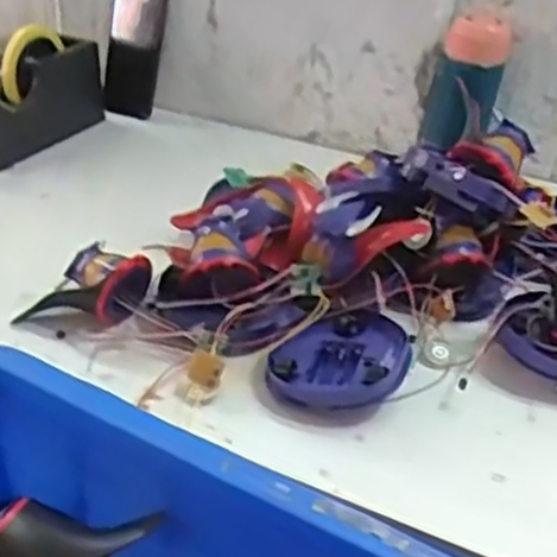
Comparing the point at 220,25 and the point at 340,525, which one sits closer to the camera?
the point at 340,525

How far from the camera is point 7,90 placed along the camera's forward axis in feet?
3.150

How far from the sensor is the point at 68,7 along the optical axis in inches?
45.88

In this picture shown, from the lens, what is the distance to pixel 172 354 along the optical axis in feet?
2.194

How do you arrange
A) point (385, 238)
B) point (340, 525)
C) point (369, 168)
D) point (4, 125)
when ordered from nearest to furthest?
point (340, 525) → point (385, 238) → point (369, 168) → point (4, 125)

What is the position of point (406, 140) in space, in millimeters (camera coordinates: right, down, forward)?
(146, -157, 1030)

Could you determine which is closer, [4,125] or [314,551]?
[314,551]

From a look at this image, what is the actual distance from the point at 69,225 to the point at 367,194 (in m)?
0.299

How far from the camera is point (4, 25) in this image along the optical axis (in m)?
1.232

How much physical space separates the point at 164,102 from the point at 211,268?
503 millimetres

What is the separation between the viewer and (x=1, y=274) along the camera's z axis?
75.4 cm

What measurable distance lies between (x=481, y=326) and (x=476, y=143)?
15.2cm

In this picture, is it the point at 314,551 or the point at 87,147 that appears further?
the point at 87,147

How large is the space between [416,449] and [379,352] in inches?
3.32

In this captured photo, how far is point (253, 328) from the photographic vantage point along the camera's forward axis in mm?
691

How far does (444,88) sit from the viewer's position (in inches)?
38.17

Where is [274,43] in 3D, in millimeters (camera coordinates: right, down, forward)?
(-6, -275, 1048)

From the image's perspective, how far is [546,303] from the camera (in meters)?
0.713

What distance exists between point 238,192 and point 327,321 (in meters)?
0.168

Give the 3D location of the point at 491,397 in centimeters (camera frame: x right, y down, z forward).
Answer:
(15.8, 9.0, 65.6)

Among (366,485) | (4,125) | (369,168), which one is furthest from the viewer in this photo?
(4,125)

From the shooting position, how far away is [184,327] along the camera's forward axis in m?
0.680

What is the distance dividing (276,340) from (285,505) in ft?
0.887
